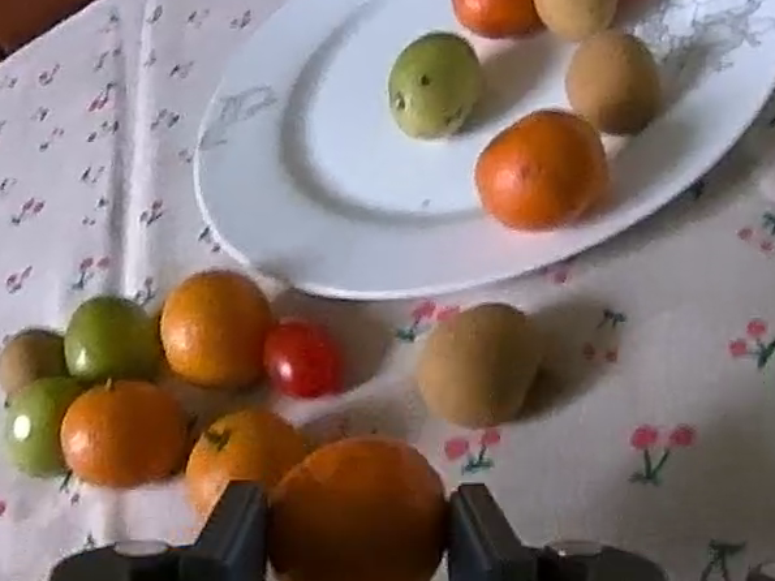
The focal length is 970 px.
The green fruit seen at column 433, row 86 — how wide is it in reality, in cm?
Approximately 2.8 centimetres.
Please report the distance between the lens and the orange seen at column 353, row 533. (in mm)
Approximately 134 millimetres.
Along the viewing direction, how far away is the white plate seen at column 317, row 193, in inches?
Approximately 11.8 inches.
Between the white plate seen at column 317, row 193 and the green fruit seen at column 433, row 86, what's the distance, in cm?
Roughly 5.0 centimetres.
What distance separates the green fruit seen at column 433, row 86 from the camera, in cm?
Depth: 27.8 centimetres.
